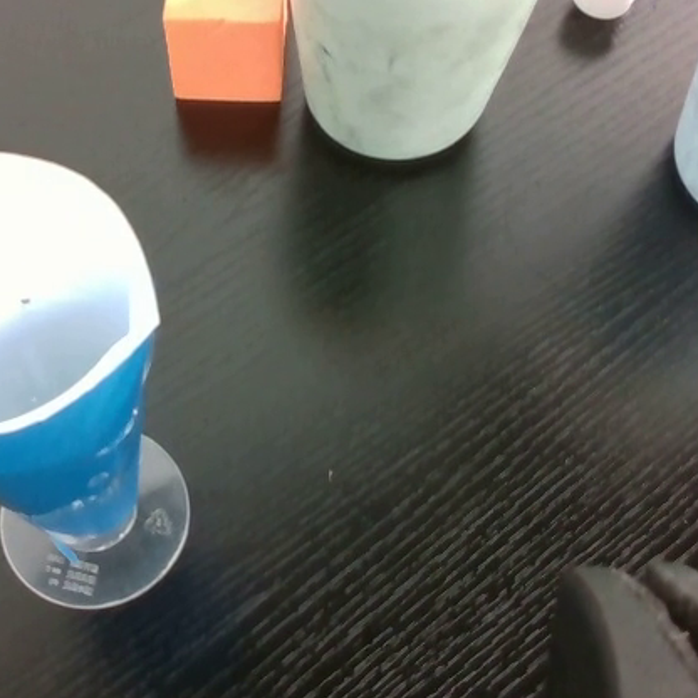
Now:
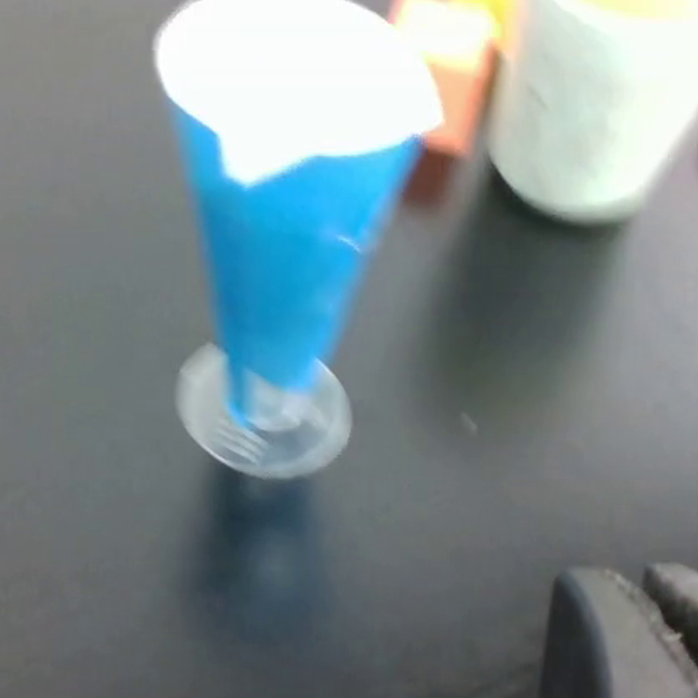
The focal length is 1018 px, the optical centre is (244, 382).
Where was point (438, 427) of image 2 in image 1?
[294, 492]
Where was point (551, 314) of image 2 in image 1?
[398, 305]
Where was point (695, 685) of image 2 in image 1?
on the gripper
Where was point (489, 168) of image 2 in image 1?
[300, 119]
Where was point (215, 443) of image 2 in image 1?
[45, 586]
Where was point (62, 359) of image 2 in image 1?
out of view
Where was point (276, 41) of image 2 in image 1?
out of view
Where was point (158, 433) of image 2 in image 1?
out of view
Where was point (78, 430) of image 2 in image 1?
out of view
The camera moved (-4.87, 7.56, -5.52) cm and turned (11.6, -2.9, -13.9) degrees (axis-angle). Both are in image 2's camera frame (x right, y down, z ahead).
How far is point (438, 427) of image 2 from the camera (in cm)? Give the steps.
Same point in image 1: (294, 492)
Lens distortion: small
Without the rotation = (294, 492) rotated by (-11.6, 2.9, 13.9) degrees = (294, 723)
Parallax in y = 723 − 427 = 296 px
Pixels from centre = 723 − 382 = 341 px
Depth = (focal length × move down − pixels from centre × move ahead) / parallax = (1018 × 7.56 − 341 × (-5.52)) / 296 = (7696.08 − (-1882.32)) / 296 = 9578.4 / 296 = 32.4 cm
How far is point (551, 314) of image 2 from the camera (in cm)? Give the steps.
Same point in image 1: (398, 305)
Lens distortion: small
Without the rotation = (398, 305) rotated by (-11.6, 2.9, 13.9) degrees = (442, 557)
Parallax in y = 557 − 314 = 243 px
Pixels from centre = 557 − 382 = 175 px
Depth = (focal length × move down − pixels from centre × move ahead) / parallax = (1018 × 7.56 − 175 × (-5.52)) / 243 = (7696.08 − (-966)) / 243 = 8662.08 / 243 = 35.6 cm
